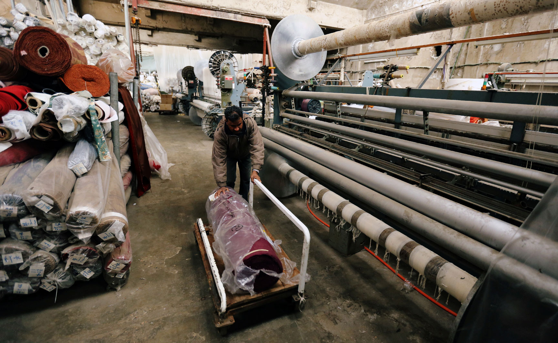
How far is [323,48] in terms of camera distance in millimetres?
2414

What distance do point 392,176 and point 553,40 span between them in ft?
20.7

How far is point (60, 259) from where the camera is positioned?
1662 millimetres

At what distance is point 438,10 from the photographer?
4.64ft

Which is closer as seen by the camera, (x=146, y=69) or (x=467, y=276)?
(x=467, y=276)

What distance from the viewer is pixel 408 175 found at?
1801 millimetres

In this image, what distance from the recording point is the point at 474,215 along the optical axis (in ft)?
3.84

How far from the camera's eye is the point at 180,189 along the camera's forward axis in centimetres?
356

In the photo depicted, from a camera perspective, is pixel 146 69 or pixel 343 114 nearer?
pixel 343 114

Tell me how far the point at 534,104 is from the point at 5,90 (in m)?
3.40

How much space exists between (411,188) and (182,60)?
12128 mm

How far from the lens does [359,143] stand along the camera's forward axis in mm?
2189

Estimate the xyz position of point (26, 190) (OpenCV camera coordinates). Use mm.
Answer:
(-1399, 105, 1446)

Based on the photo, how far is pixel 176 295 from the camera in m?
1.83

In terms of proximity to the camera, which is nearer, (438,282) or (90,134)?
(438,282)

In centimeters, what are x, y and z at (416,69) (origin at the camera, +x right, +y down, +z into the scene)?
(401, -297, 762)

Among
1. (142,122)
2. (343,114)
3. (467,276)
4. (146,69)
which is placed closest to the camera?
(467,276)

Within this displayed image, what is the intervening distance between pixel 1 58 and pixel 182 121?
724cm

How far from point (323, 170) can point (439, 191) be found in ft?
2.72

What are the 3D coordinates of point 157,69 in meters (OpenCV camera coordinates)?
(-5.91, -4.95, 12.68)

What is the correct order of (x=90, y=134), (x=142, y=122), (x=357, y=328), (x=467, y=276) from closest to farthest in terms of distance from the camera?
(x=467, y=276) → (x=357, y=328) → (x=90, y=134) → (x=142, y=122)

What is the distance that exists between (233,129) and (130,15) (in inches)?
290

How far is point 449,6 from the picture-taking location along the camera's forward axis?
1358 millimetres
